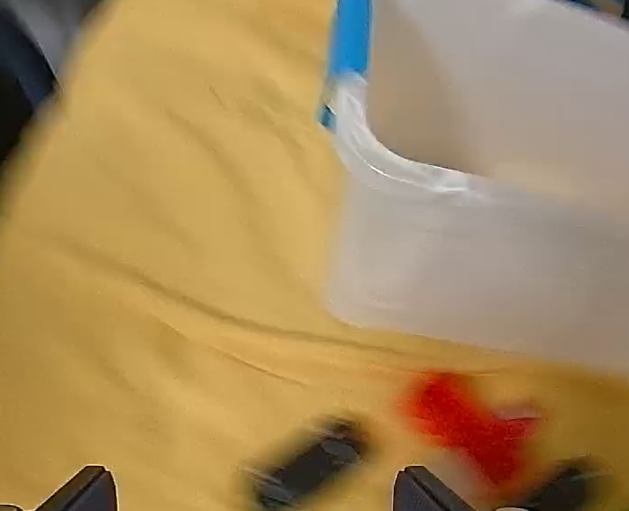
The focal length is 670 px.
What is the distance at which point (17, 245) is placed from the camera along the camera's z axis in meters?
0.461

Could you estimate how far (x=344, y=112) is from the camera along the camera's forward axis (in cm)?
34.1

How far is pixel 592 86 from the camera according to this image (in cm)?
43.3

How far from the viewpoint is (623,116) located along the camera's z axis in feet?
1.467

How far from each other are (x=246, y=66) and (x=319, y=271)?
0.221m

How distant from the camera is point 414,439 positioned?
0.380 m

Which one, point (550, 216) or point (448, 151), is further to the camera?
point (448, 151)

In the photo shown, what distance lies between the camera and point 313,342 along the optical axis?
1.362 feet

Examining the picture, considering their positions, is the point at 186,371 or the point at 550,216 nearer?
the point at 550,216

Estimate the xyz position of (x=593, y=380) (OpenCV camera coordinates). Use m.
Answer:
(0.185, 0.078, 0.410)

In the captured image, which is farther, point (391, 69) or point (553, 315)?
point (391, 69)

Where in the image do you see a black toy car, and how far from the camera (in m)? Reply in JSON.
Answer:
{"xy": [307, 467], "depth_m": 0.362}

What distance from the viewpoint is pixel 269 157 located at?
50.9cm

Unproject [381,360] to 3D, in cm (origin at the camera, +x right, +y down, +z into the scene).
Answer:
(4.2, 6.4, 41.0)

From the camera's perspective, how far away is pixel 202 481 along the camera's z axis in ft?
1.159

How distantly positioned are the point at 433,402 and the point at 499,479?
62mm

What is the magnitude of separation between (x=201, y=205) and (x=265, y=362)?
0.136m

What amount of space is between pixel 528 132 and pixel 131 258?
0.975 ft
